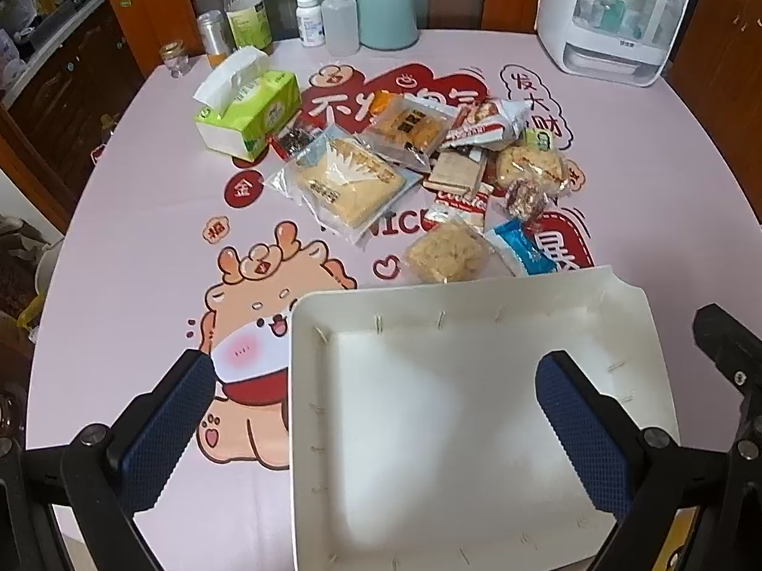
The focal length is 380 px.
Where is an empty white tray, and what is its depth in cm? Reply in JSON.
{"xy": [467, 288], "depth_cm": 31.8}
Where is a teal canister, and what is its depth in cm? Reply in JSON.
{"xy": [386, 10], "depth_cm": 57.3}
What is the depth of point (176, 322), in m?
0.39
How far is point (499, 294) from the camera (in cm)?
32.9
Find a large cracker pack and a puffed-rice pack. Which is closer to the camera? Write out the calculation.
Large cracker pack: at (346, 185), depth ~ 44.1 cm
Puffed-rice pack: at (444, 254), depth ~ 38.8 cm
Compare the depths: 38.8 < 44.1
Closer: puffed-rice pack
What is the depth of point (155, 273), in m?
0.42
